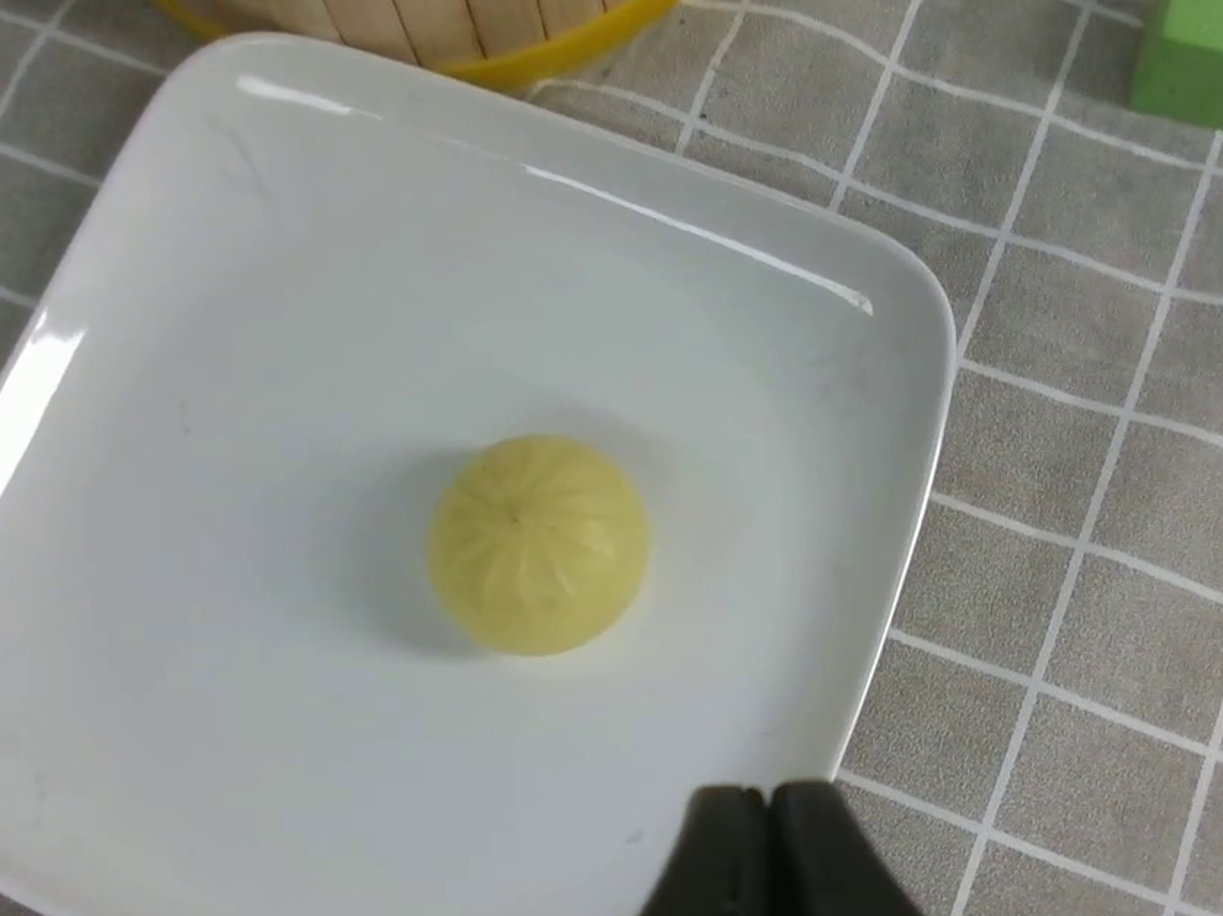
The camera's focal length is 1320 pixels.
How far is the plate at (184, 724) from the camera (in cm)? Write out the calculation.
Actual span ≈ 24.7 cm
Edges: (5, 372), (843, 744)
Span in the image = sqrt((843 - 5)^2 + (744 - 372)^2) = 917 px
Distance = focal length * actual span / span in the image = 1320 * 24.7 / 917 = 35.6 cm
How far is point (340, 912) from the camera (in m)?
0.334
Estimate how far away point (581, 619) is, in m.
0.323
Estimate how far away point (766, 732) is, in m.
0.342
